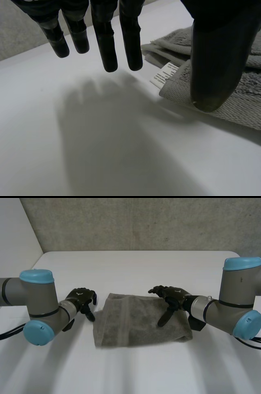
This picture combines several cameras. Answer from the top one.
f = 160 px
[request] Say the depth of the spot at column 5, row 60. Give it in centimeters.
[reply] 47.8
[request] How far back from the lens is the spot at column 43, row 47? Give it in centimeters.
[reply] 48.1
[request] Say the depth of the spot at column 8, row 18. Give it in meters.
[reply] 0.462
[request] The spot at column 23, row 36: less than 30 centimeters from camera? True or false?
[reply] false
